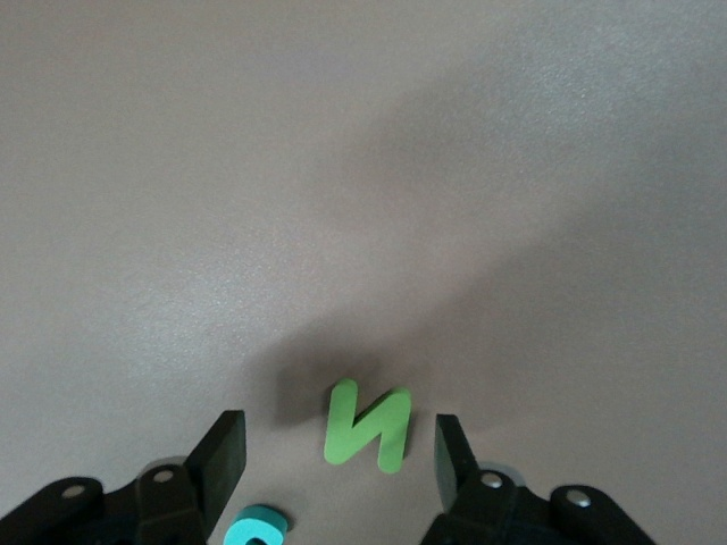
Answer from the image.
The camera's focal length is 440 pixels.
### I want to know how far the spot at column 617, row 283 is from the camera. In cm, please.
16.0cm

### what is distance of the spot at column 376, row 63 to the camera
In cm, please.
15.6cm

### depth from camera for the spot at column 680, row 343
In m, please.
0.161m

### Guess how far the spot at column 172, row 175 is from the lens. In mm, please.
165mm

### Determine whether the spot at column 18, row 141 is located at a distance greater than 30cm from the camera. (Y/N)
N

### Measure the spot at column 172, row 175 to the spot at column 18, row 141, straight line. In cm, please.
6.1cm

